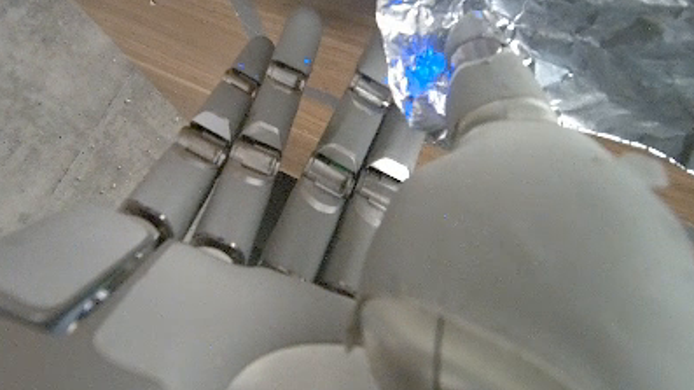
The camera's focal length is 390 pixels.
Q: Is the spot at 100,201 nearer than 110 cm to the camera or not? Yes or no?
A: Yes
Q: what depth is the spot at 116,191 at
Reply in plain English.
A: It's about 47.0 cm away.
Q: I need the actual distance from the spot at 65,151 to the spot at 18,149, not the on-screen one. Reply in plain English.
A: It comes to 4.8 cm.
